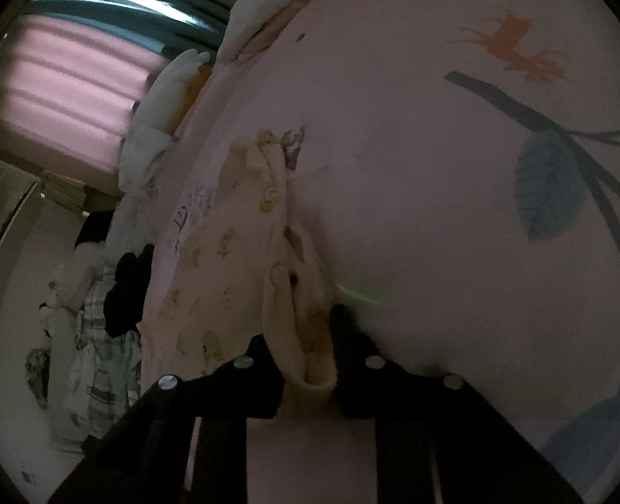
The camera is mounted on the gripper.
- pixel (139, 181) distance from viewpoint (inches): 26
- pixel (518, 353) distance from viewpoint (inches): 2
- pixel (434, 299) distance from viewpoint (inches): 3
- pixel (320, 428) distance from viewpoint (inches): 4
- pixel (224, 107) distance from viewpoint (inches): 19
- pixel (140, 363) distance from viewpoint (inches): 21
